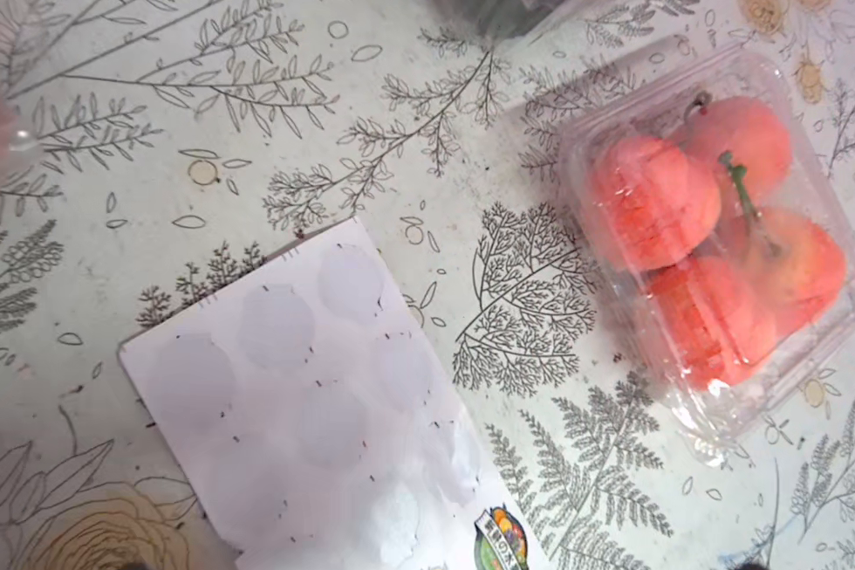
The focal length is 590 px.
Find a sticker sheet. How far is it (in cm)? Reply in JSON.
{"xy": [297, 392], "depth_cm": 16.2}
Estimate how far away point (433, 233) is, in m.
0.186
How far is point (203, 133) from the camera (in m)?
0.166
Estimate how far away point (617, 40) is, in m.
0.232
